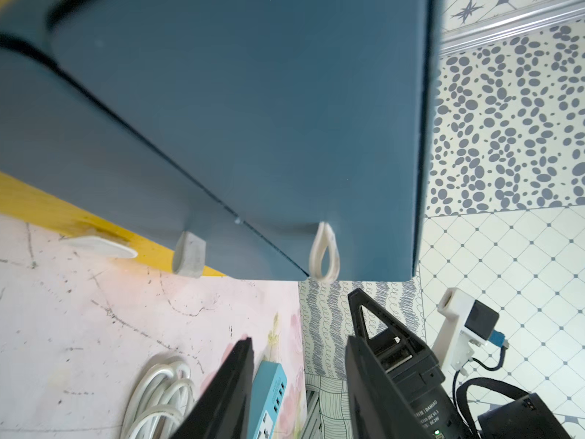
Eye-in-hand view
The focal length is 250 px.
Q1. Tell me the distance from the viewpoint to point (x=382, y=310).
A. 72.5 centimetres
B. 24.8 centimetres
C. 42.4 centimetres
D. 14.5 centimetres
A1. B

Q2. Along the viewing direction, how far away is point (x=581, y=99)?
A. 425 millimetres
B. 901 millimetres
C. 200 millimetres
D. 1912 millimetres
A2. A

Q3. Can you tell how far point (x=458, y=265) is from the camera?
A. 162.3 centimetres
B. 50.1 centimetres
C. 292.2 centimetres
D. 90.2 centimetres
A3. B

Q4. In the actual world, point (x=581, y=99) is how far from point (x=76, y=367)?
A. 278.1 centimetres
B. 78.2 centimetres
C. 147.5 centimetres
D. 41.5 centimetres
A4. B

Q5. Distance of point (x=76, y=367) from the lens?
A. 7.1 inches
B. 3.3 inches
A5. A

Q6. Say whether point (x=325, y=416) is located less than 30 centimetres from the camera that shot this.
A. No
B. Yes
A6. A

